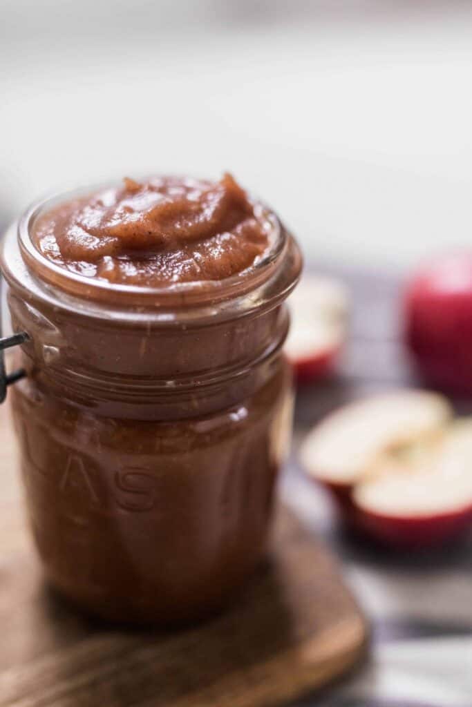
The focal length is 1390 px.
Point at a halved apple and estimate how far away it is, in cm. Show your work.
Pixel: (371, 433)
Edges: (303, 465), (444, 398)
Size in the image = √((444 - 303)² + (465 - 398)²) = 156 px
True size ≈ 6.6 cm
Distance = focal length × true size / size in the image = 1390 × 6.6 / 156 = 58.8 cm
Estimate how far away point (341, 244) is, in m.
0.74
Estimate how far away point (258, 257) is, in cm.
46.7
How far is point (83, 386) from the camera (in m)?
0.46
